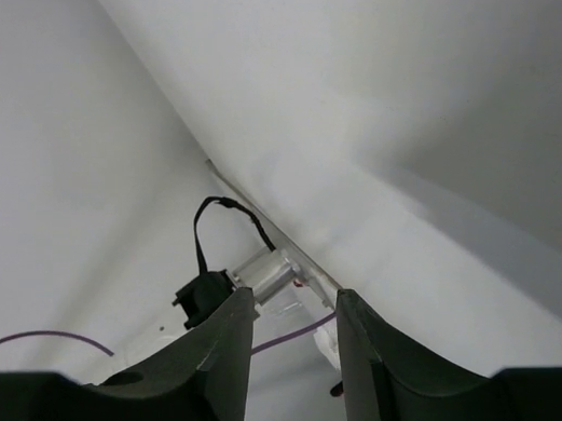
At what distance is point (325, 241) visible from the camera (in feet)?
1.195

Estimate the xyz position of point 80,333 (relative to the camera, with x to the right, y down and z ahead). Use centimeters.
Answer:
(-43.7, 26.8, 92.9)

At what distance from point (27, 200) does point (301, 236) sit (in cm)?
58.1

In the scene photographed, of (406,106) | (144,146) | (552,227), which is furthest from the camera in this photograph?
(144,146)

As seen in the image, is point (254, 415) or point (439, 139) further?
point (254, 415)

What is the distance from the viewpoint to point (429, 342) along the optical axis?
280 mm

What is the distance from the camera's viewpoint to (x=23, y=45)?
2.291ft

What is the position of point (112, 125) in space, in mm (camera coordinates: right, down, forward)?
(-306, -153, 796)

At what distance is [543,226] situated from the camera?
0.337 ft

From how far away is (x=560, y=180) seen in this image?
8.8cm

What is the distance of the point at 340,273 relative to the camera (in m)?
0.402

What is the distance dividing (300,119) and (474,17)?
130 mm

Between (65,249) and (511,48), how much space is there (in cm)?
90.3

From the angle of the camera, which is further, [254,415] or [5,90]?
[254,415]

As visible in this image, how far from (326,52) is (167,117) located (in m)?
0.735

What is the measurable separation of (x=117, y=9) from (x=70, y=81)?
286 millimetres

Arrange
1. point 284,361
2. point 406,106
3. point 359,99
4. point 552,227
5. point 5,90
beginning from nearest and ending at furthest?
point 552,227, point 406,106, point 359,99, point 5,90, point 284,361

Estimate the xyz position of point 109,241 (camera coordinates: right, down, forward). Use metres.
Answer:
(-0.347, 0.063, 0.875)

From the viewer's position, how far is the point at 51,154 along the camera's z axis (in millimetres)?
772

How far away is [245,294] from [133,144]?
0.749 meters

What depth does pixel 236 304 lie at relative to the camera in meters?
0.123

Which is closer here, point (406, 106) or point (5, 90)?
point (406, 106)

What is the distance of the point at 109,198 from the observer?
84.2 cm
